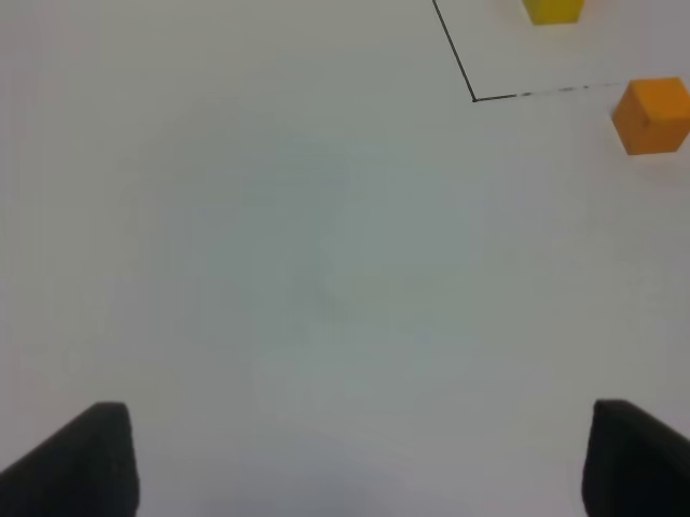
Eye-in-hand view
Looking at this photo, what's the depth of the orange cube at <652, 114> (centimetres)? No need to be exact. Just the number. -> 48
If I drew a straight line from the black frame lines at <453, 49> to the orange cube at <652, 114>, how long would it be (centimetres)? No need to be exact. Just the number. -> 18
How far is the point at <97, 70> from where the picture was taken (centimetres)? No need to be exact. Just the number. -> 53
